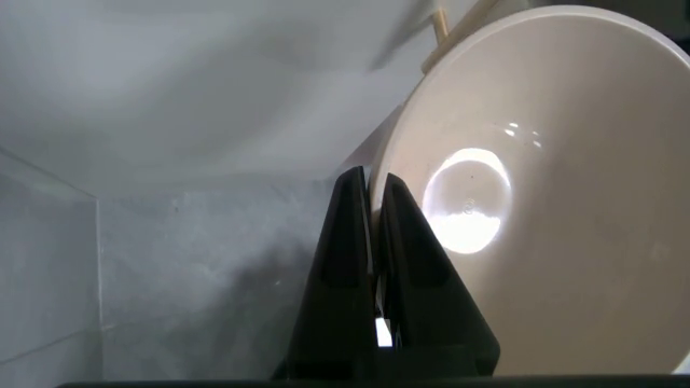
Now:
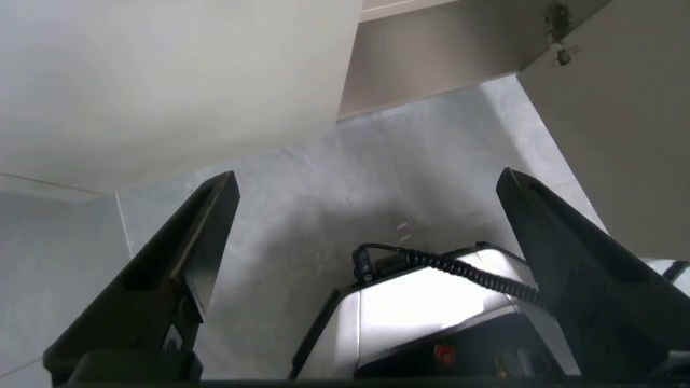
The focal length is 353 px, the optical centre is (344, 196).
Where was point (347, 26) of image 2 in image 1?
[384, 107]
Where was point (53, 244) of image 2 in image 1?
[43, 242]
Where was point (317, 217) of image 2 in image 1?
[293, 253]
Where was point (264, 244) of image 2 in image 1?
[239, 271]
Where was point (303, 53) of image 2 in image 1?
[343, 119]
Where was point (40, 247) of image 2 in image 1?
[33, 243]
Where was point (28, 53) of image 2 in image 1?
[155, 86]
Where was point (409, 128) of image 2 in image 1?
hidden
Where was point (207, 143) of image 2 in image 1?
[223, 171]
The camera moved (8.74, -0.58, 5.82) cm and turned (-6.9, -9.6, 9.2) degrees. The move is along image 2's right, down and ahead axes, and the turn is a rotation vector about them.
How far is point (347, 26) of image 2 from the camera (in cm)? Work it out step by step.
Same point in image 1: (384, 107)
Lens distortion: small
With the camera's turn undone = (384, 107) rotated by (6.9, 9.6, -9.2) degrees = (429, 46)
Parallax in x = 429 - 347 = 82 px
Pixels from centre = 429 - 344 = 85 px
Depth = (focal length · move right - pixels from centre · move ahead) / parallax = (353 · 8.74 - 85 · 5.82) / 82 = (3085.22 - 494.7) / 82 = 2590.52 / 82 = 31.6 cm
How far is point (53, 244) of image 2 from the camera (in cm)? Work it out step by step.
Same point in image 1: (43, 242)
Lens distortion: small
With the camera's turn undone = (43, 242) rotated by (6.9, 9.6, -9.2) degrees = (143, 234)
Parallax in x = 143 - 53 = 90 px
Pixels from centre = 143 - 344 = -201 px
Depth = (focal length · move right - pixels from centre · move ahead) / parallax = (353 · 8.74 - (-201) · 5.82) / 90 = (3085.22 - (-1169.82)) / 90 = 4255.04 / 90 = 47.3 cm
